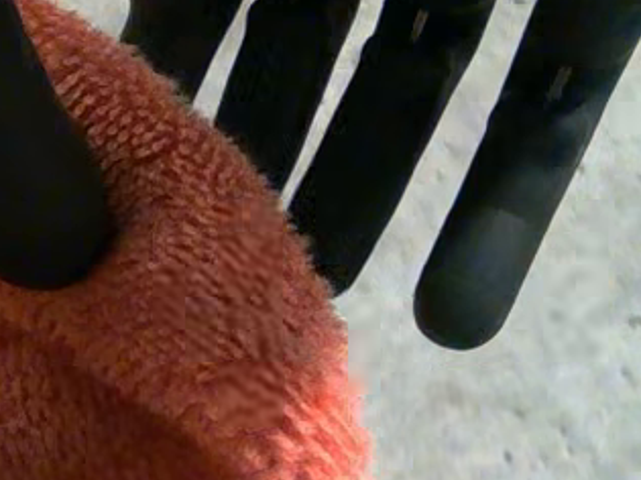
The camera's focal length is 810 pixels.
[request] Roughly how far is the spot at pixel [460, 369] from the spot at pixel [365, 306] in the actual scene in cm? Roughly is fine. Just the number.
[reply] 7
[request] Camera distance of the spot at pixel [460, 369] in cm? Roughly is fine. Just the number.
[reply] 50
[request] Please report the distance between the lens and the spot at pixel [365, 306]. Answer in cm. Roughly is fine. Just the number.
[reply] 52
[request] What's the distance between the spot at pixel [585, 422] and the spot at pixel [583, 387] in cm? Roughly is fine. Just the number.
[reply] 2
